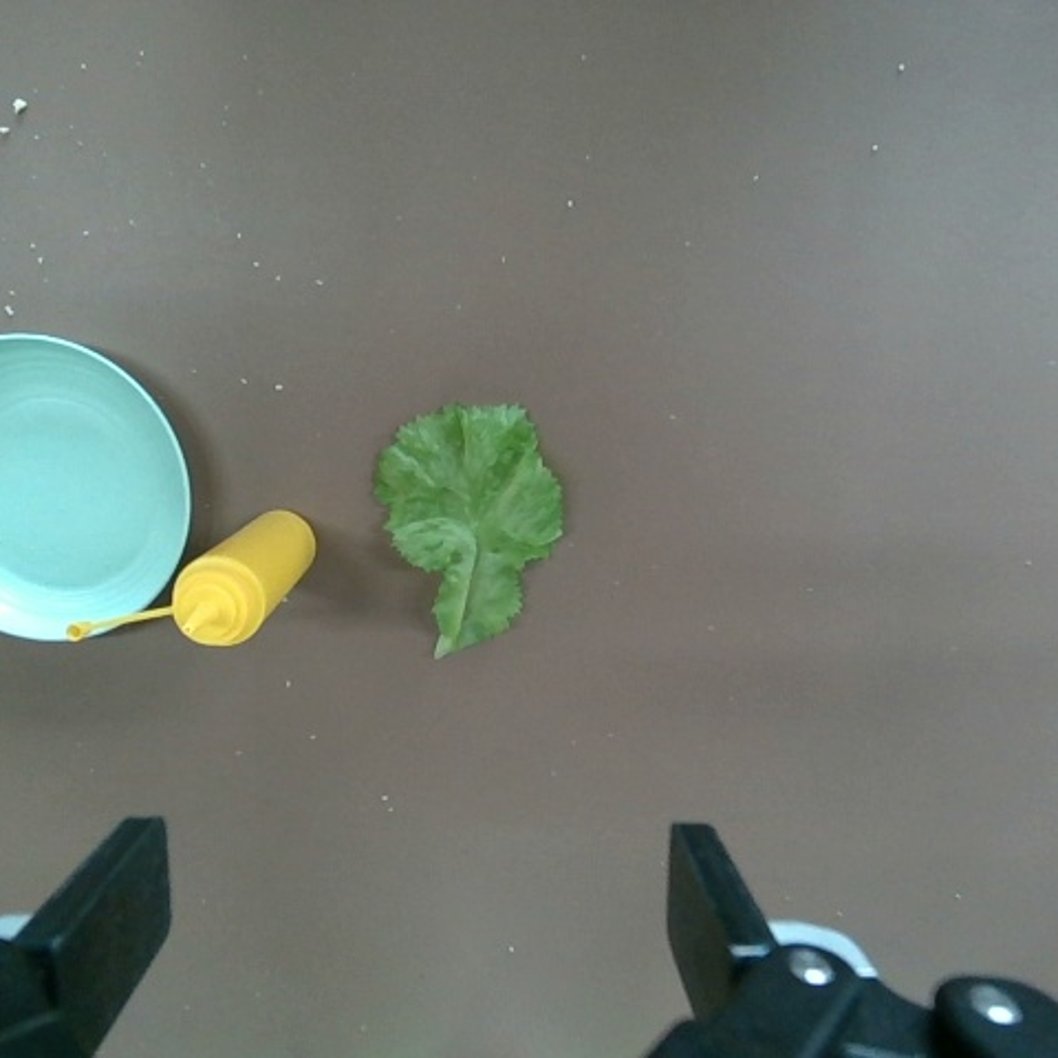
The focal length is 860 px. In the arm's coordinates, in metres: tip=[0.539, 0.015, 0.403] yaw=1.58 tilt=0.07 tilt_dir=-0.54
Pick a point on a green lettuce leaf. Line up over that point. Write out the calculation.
Green lettuce leaf: at (470, 512)
Spot straight below the gripper: (482, 519)
Error right in the image ≈ -0.008 m
Error up in the image ≈ 0.005 m
Image right, in the arm's axes = (cos(yaw), sin(yaw)) = (cos(1.58), sin(1.58)) = (-0.009, 1.000)
Image up, in the arm's axes = (-sin(yaw), cos(yaw)) = (-1.000, -0.009)
Move = error right × image right + error up × image up = -0.008 × (-0.009, 1.000) + 0.005 × (-1.000, -0.009) = (-0.005, -0.008) m
Target = tip + move = (0.539, 0.015) + (-0.005, -0.008) = (0.534, 0.007) m
Length of the move = √((-0.005)² + (-0.008)²) = 0.009 m
Lined up before moving (within 0.02 m)? 0.009 < 0.02, so yes
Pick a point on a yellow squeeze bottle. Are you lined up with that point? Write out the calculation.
Yellow squeeze bottle: at (241, 578)
Spot straight below the gripper: (482, 519)
Error right in the image ≈ -0.118 m
Error up in the image ≈ -0.007 m
Image right, in the arm's axes = (cos(yaw), sin(yaw)) = (cos(1.58), sin(1.58)) = (-0.009, 1.000)
Image up, in the arm's axes = (-sin(yaw), cos(yaw)) = (-1.000, -0.009)
Move = error right × image right + error up × image up = -0.118 × (-0.009, 1.000) + (-0.007) × (-1.000, -0.009) = (0.008, -0.118) m
Target = tip + move = (0.539, 0.015) + (0.008, -0.118) = (0.547, -0.103) m
Length of the move = √(0.008² + (-0.118)²) = 0.118 m
Lined up (within 0.02 m)? 0.118 ≥ 0.02, so no
